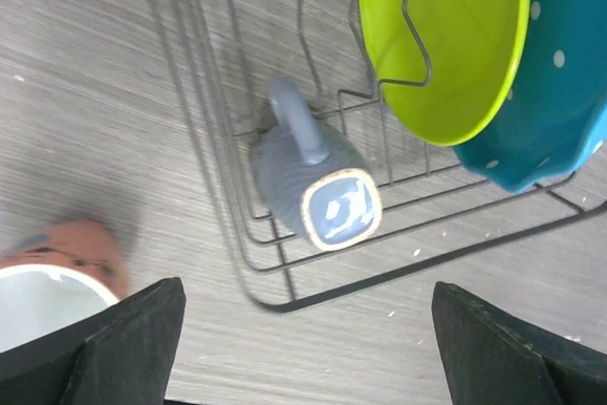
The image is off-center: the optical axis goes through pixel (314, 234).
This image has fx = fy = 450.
Assuming camera axes x right, y down, z forward, what's the position vector of the mug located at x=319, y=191 with respect to the gripper fingertips, in cm?

(0.5, -4.0, 8.0)

